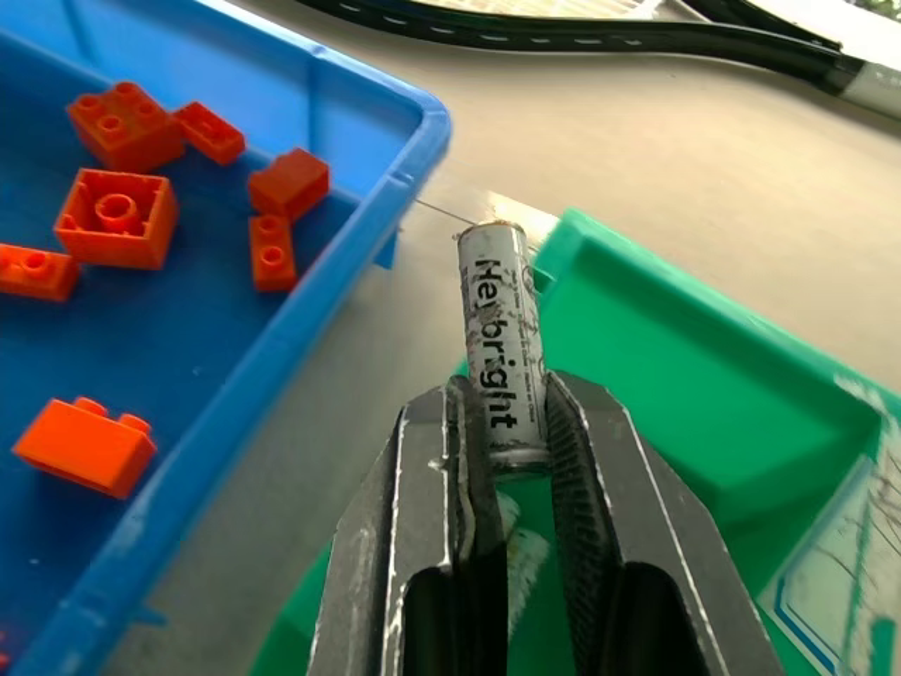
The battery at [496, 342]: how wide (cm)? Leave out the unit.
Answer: 1.3
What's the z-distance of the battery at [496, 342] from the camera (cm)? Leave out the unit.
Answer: 9.7
